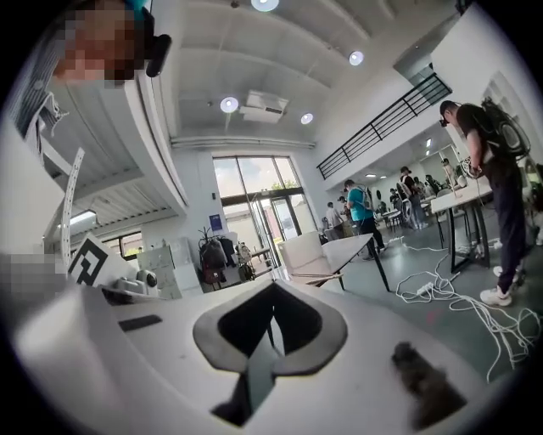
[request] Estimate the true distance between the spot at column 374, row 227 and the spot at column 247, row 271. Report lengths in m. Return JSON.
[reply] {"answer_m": 3.12}
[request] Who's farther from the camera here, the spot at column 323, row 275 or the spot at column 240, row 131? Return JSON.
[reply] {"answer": "spot at column 240, row 131"}
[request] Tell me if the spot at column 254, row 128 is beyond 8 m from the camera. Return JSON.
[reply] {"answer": false}
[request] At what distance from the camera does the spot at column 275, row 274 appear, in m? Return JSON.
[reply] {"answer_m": 1.02}
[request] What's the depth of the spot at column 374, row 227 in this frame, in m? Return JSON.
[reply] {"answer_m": 2.15}
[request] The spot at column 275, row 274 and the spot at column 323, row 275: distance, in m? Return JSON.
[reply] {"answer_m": 0.47}
